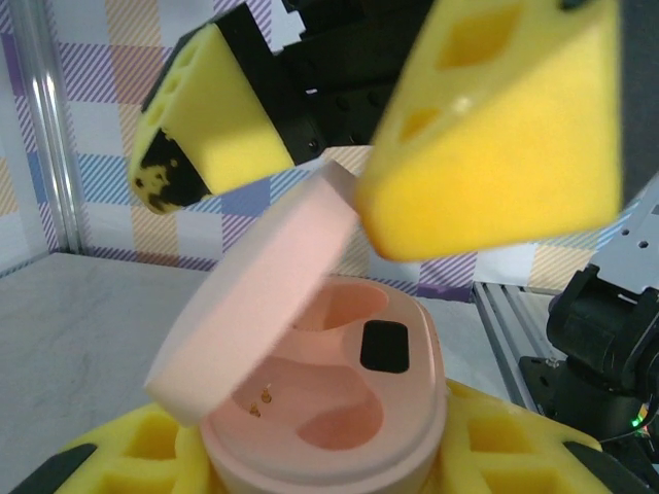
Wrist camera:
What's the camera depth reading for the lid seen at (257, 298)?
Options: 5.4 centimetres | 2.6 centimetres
5.4 centimetres
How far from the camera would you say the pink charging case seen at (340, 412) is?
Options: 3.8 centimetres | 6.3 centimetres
6.3 centimetres
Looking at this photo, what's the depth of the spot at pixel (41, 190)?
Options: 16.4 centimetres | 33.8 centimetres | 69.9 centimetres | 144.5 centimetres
69.9 centimetres
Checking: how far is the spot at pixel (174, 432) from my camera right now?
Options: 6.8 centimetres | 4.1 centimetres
6.8 centimetres
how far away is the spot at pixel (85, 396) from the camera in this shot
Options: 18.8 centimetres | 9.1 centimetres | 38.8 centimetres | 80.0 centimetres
38.8 centimetres
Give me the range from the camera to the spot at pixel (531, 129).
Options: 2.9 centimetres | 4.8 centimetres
4.8 centimetres
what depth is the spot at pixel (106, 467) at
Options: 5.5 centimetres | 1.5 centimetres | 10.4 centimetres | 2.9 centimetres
5.5 centimetres
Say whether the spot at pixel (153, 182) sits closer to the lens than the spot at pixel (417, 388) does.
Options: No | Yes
No
